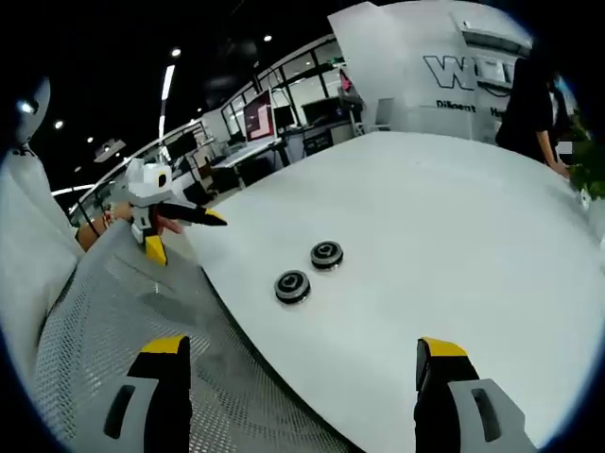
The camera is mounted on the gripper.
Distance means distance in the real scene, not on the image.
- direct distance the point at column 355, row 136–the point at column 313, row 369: 2.747 meters.
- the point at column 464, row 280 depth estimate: 0.174 meters.
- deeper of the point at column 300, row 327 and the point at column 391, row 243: The point at column 391, row 243.
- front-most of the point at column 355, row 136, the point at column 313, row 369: The point at column 313, row 369.
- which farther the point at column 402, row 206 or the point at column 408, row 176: The point at column 408, row 176.
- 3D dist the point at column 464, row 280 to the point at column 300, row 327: 0.197 meters.
